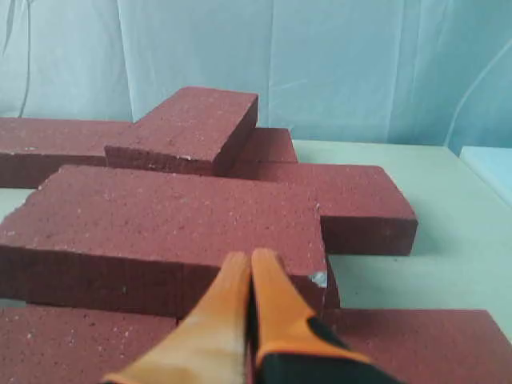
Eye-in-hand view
The raised brick at (177, 217) lies ahead of the gripper tips, along the gripper axis, by 17.1 cm.
The side-to-side move that centers the gripper on the raised brick at (177, 217) is 5.7 cm left.
